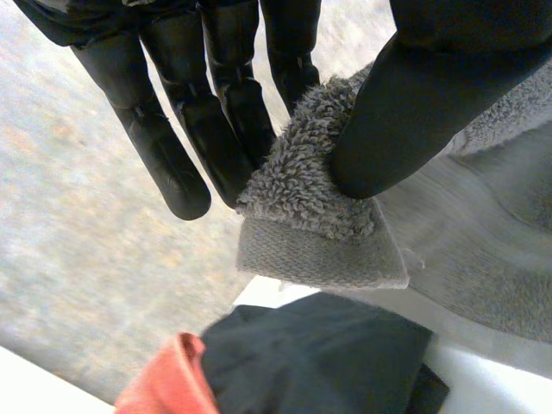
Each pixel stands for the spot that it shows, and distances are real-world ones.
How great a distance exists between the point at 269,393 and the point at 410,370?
0.345 feet

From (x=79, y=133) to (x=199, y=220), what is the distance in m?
0.236

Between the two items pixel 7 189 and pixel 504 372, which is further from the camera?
pixel 7 189

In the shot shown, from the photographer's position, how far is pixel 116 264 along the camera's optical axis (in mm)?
571

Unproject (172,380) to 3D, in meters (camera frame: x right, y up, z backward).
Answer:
(-0.107, -0.176, -0.345)

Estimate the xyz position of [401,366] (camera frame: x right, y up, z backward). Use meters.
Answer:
(0.088, -0.111, -0.238)

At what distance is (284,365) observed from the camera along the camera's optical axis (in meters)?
0.259

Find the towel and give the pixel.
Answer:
(310, 216)

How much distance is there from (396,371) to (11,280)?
1.901 ft

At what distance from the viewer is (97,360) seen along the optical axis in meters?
0.579

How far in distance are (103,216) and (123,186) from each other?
0.059 m

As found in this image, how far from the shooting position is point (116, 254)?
570mm

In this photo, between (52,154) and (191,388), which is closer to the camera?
(191,388)

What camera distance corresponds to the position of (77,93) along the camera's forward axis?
0.527m

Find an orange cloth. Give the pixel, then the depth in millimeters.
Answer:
[168,379], 349 millimeters

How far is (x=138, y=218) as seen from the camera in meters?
0.574

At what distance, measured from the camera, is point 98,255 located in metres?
0.562

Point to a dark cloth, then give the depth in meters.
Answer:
(319,354), 0.254 meters

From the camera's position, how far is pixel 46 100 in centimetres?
51.5

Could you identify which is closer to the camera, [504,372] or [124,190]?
[504,372]
